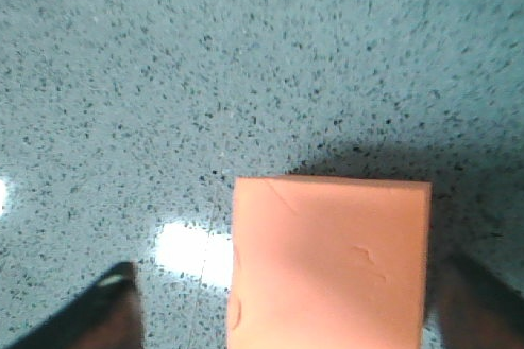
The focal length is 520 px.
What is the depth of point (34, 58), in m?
0.267
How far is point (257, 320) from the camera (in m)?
0.168
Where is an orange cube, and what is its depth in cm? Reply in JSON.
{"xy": [330, 272], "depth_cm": 16.1}
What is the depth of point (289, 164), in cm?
22.9
